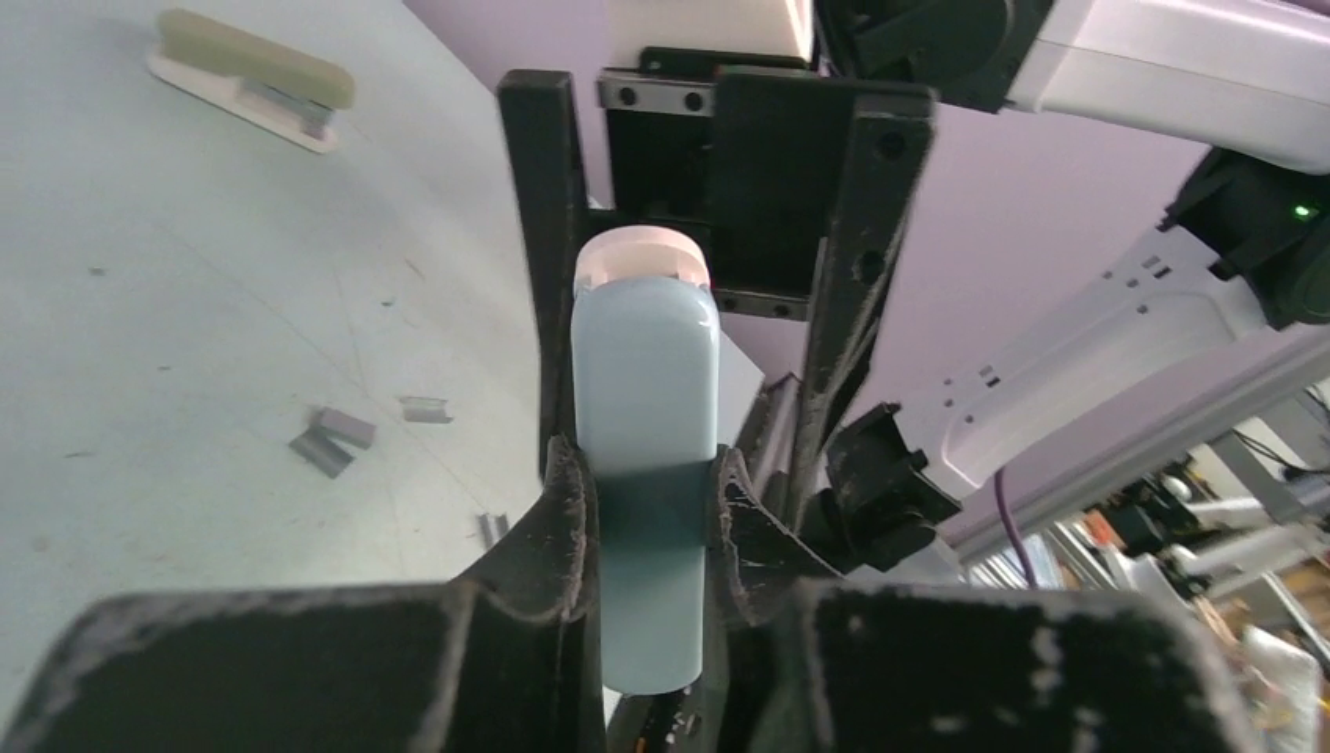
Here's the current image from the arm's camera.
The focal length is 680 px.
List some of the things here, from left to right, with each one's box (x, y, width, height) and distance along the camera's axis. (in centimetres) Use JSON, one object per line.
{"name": "beige stapler", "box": [147, 8, 207, 146], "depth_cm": 42.9}
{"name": "gray tape piece", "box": [289, 427, 65, 51], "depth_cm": 32.1}
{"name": "gray tape piece", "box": [314, 408, 62, 41], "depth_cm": 33.9}
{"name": "gray tape piece", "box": [398, 397, 55, 27], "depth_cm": 38.4}

